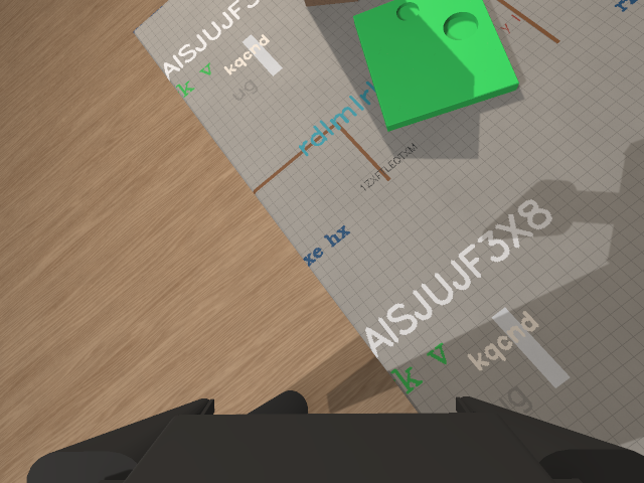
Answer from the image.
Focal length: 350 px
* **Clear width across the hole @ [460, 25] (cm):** 2.7 centimetres
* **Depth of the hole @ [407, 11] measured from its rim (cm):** 0.3 centimetres
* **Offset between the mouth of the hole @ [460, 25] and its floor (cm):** 0.5 centimetres
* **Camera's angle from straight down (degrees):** 18 deg
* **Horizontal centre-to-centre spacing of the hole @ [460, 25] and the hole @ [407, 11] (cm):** 4.7 centimetres
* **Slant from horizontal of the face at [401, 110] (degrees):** 0 deg
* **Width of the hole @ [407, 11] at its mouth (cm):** 1.9 centimetres
